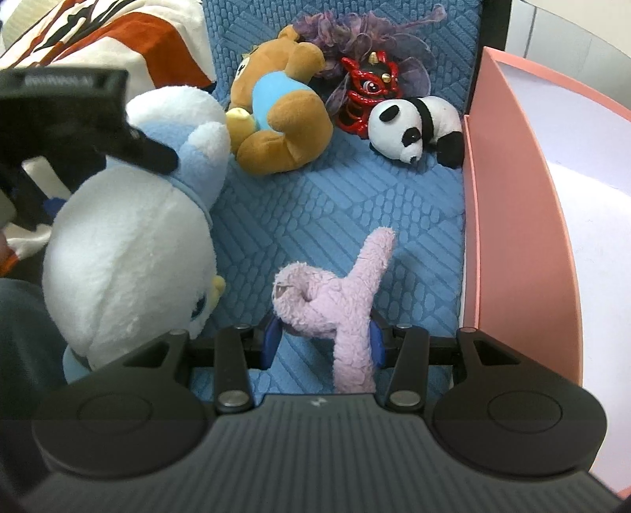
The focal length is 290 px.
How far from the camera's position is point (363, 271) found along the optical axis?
0.13m

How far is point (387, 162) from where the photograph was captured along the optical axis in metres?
0.26

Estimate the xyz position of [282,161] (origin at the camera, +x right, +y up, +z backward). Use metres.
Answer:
(-0.032, 0.071, -0.243)

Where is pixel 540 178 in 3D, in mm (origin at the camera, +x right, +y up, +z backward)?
(94, 28, -95)

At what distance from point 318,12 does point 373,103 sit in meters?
0.14

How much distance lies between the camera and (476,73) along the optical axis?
0.23 m

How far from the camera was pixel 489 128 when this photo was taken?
0.585 feet

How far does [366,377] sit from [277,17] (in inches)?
14.38

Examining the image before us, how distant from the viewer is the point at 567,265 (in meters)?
0.07

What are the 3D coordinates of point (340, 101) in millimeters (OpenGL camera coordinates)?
(22, 150, -281)

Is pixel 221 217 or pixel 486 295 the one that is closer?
pixel 486 295

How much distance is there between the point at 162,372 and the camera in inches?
2.39

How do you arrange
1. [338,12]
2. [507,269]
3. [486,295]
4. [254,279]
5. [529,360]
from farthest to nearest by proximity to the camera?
[338,12] → [254,279] → [486,295] → [507,269] → [529,360]

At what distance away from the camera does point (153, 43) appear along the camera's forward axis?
270mm

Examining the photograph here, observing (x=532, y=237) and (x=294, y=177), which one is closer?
(x=532, y=237)

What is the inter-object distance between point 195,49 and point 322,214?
1.105 feet

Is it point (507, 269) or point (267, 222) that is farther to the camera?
point (267, 222)

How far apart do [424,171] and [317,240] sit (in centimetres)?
12.1

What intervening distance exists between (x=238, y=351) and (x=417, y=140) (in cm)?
21.9

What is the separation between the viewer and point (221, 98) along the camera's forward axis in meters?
0.36

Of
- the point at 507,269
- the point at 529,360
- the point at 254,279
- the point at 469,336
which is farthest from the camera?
the point at 254,279

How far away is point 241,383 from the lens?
0.201 feet

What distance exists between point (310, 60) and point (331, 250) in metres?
0.17
